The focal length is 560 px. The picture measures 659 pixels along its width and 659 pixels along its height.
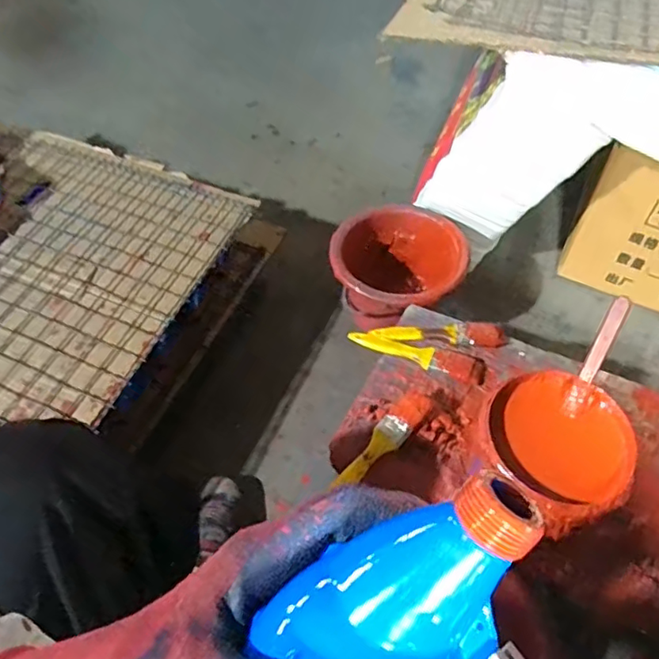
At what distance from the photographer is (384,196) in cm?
122.9

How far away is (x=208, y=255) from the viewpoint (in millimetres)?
826

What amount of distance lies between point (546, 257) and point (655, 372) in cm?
29.7

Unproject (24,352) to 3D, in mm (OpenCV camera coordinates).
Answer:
(-396, 29, 729)

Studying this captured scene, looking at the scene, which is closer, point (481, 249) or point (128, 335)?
point (128, 335)

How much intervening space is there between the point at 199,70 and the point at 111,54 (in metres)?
0.214

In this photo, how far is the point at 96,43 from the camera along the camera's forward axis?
4.294 feet

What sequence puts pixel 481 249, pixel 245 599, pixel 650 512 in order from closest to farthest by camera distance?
pixel 245 599 < pixel 650 512 < pixel 481 249

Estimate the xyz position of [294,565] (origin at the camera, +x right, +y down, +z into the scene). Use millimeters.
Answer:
(-13, 84, 199)

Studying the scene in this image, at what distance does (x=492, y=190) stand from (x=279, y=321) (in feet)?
1.477

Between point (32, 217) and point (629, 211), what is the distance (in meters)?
0.940

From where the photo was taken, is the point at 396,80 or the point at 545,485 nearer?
the point at 545,485

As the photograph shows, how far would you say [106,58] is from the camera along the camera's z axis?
134.2 cm

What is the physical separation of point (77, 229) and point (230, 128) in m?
0.784

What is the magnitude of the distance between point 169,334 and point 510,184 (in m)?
0.562

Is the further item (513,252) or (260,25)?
(260,25)

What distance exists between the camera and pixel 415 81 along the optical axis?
1.410 meters

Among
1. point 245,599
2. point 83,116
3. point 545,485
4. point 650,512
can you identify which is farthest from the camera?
point 83,116

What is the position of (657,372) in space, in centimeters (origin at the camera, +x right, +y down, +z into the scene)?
(54.9, 7.2, 93.5)

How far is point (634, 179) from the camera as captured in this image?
852 mm

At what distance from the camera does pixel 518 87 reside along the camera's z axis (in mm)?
744

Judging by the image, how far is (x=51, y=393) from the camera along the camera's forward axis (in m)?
0.693

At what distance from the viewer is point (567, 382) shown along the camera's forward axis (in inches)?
22.49
